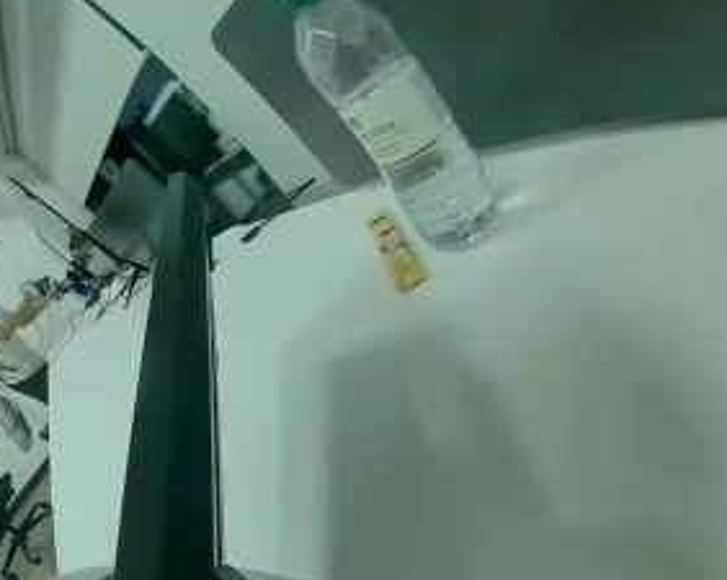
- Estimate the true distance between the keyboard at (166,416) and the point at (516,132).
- about 364 millimeters
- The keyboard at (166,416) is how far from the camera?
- about 87 millimeters
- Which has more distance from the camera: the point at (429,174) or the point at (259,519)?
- the point at (429,174)
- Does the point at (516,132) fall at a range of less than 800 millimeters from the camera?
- yep
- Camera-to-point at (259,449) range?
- about 277 millimeters
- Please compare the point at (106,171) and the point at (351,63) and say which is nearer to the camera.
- the point at (351,63)
